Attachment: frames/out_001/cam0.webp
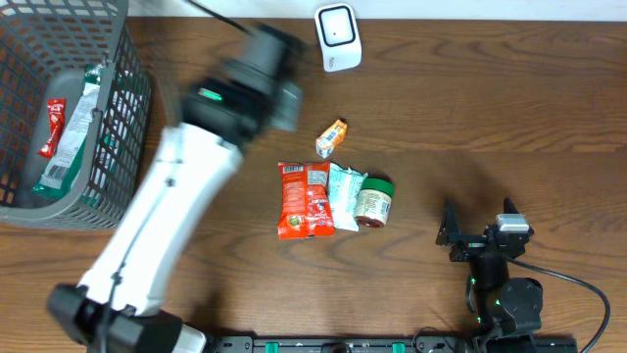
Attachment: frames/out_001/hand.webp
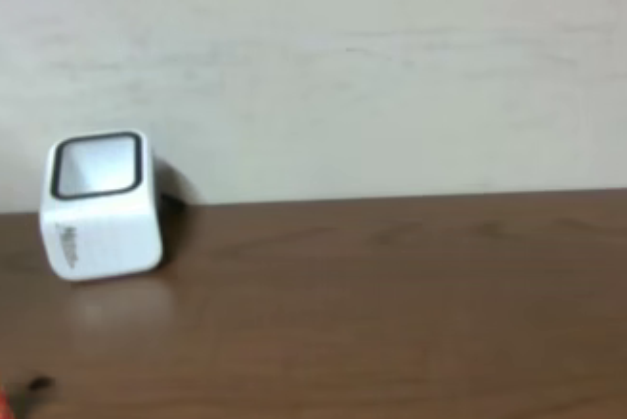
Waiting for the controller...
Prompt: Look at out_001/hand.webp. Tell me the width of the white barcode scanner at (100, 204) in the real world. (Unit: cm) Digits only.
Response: 8.7

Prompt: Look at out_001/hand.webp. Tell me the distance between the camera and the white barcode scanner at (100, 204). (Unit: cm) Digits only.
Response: 47.2

